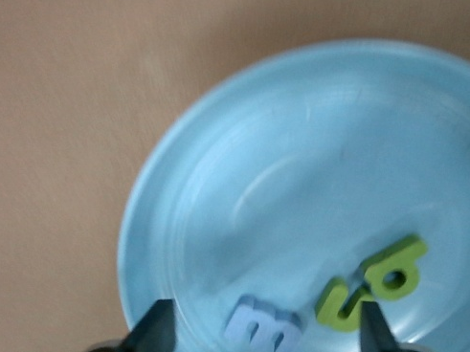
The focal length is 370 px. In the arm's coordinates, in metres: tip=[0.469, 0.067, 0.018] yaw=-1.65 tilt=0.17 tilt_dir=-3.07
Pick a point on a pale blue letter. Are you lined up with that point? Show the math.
Pale blue letter: at (262, 325)
Spot straight below the gripper: (268, 299)
Gap right in the image ≈ -0.003 m
Gap up in the image ≈ -0.013 m
Image right, in the arm's axes = (cos(yaw), sin(yaw)) = (cos(-1.65), sin(-1.65)) = (-0.079, -0.997)
Image up, in the arm's axes = (-sin(yaw), cos(yaw)) = (0.997, -0.079)
Move = gap right × image right + gap up × image up = -0.003 × (-0.079, -0.997) + (-0.013) × (0.997, -0.079) = (-0.013, 0.004) m
New position = tip + move = (0.469, 0.067) + (-0.013, 0.004) = (0.456, 0.071) m
Length of the move = √((-0.013)² + 0.004²) = 0.014 m
Lined up (within 0.02 m)? 0.014 < 0.02, so yes
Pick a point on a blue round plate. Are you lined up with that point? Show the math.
Blue round plate: at (345, 106)
Spot straight below the gripper: (268, 299)
Gap right in the image ≈ 0.037 m
Gap up in the image ≈ 0.094 m
Image right, in the arm's axes = (cos(yaw), sin(yaw)) = (cos(-1.65), sin(-1.65)) = (-0.079, -0.997)
Image up, in the arm's axes = (-sin(yaw), cos(yaw)) = (0.997, -0.079)
Move = gap right × image right + gap up × image up = 0.037 × (-0.079, -0.997) + 0.094 × (0.997, -0.079) = (0.091, -0.044) m
New position = tip + move = (0.469, 0.067) + (0.091, -0.044) = (0.560, 0.023) m
Length of the move = √(0.091² + (-0.044)²) = 0.101 m
Lined up (within 0.02 m)? 0.101 ≥ 0.02, so no
